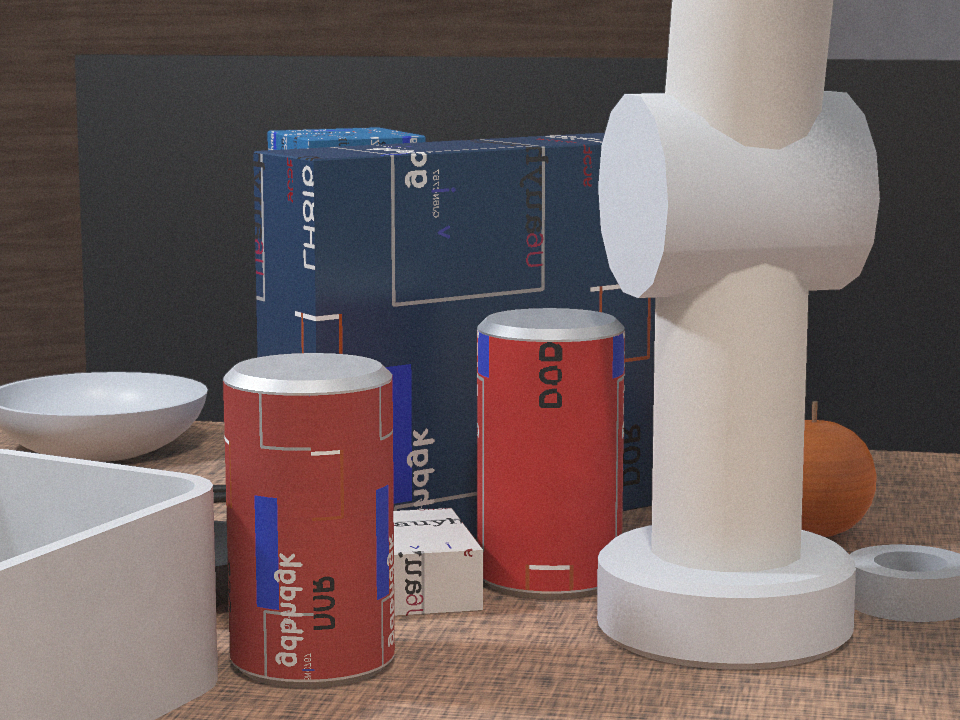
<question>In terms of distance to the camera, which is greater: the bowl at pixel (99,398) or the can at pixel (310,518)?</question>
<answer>The bowl</answer>
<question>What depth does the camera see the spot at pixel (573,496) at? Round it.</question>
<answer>About 89 centimetres</answer>
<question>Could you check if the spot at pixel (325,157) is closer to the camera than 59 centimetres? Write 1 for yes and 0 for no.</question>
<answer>0</answer>
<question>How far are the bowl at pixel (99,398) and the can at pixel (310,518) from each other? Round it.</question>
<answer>About 50 centimetres</answer>
